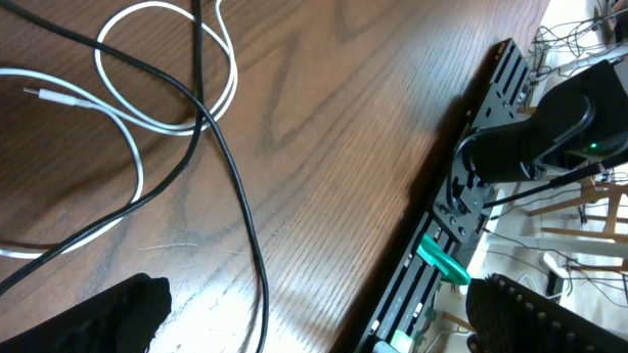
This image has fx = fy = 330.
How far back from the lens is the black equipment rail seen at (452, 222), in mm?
342 mm
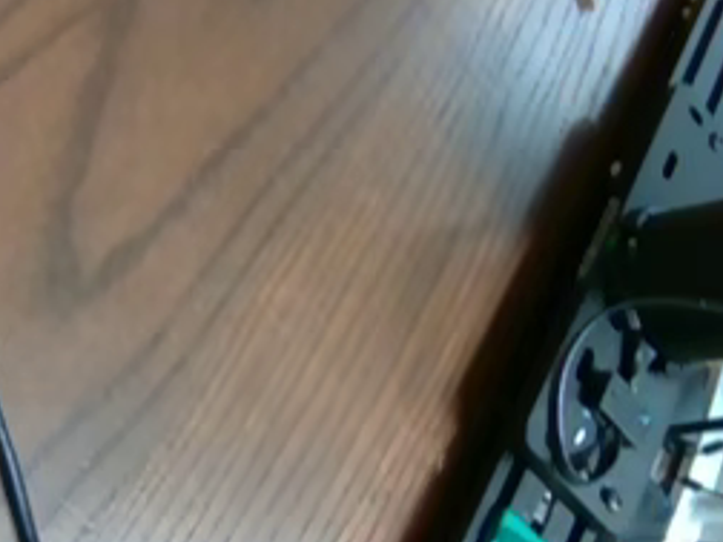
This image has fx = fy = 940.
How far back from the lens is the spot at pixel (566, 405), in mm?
364 mm
